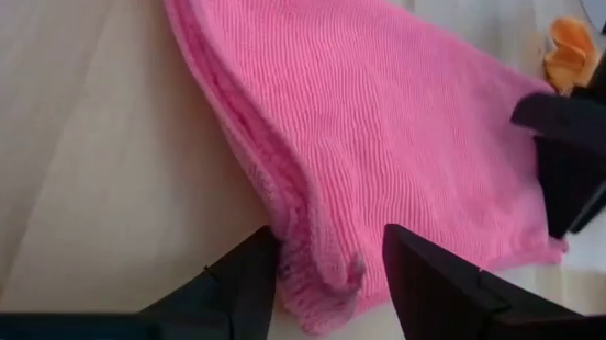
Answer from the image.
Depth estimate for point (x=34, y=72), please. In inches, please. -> 3.6 in.
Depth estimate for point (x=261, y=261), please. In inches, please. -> 3.2 in.
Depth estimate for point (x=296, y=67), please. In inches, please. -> 5.4 in.
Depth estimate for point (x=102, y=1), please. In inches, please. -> 4.2 in.
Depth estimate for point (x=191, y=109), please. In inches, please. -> 4.7 in.
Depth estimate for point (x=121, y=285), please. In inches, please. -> 3.7 in.
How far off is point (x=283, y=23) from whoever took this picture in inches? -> 5.6 in.
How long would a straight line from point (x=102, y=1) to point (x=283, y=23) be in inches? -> 2.5 in.
